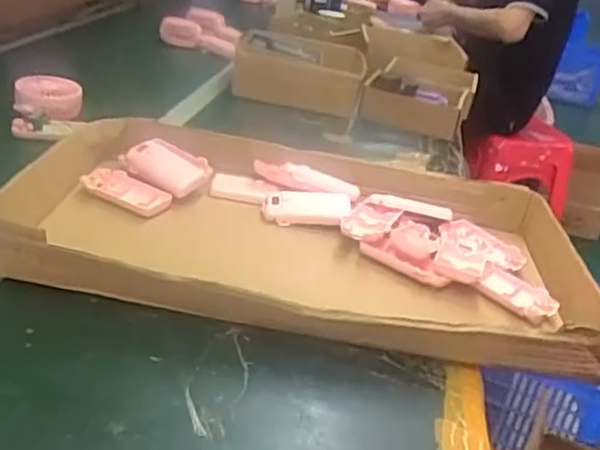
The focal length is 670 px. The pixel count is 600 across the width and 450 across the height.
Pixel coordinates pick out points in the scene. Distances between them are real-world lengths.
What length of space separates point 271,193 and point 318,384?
29.0 centimetres

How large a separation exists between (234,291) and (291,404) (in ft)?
0.309

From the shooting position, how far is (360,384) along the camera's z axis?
0.513 m

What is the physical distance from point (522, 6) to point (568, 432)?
1.090 m

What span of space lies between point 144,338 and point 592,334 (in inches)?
13.56

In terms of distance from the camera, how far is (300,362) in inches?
20.45

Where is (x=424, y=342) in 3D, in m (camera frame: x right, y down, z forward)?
(0.098, 0.093, 0.534)

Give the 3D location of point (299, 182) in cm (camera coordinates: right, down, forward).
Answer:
(-0.1, -4.8, 76.2)

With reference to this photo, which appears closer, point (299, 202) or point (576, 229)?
point (299, 202)

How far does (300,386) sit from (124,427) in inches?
5.14

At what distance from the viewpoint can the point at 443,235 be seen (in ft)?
2.380

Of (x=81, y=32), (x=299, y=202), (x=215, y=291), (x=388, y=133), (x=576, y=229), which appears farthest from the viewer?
(x=576, y=229)

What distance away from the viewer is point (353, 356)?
0.538 metres

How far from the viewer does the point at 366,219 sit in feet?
2.349

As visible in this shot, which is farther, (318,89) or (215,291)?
(318,89)

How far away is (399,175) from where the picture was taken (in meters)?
0.814

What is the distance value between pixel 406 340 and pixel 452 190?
0.306m

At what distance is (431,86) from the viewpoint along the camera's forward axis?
1.197 meters

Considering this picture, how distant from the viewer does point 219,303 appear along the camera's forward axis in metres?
0.520

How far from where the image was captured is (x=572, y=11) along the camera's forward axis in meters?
1.953

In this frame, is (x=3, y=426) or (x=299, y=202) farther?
(x=299, y=202)

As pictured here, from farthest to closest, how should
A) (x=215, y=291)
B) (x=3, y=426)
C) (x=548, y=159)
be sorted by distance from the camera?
(x=548, y=159)
(x=215, y=291)
(x=3, y=426)

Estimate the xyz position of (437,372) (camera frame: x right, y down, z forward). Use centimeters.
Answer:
(10.9, 11.7, 53.6)
